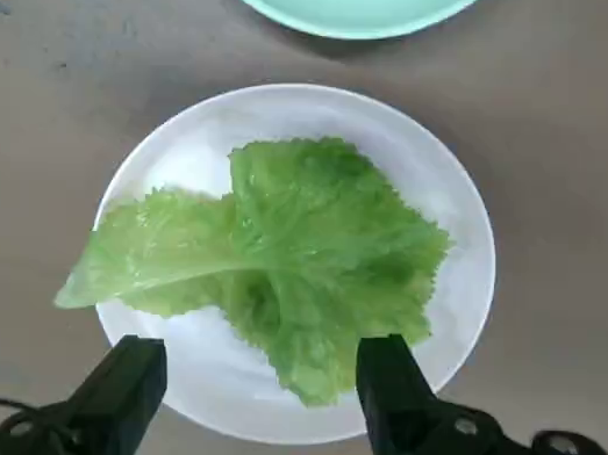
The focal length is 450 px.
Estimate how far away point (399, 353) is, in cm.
12.2
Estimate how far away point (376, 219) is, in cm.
20.0
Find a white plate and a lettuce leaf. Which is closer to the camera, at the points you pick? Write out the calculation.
White plate: pixel (223, 387), depth ≈ 23.7 cm
Lettuce leaf: pixel (314, 257), depth ≈ 20.3 cm
Comparison: 20.3 < 23.7
Answer: lettuce leaf
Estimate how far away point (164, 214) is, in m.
0.197
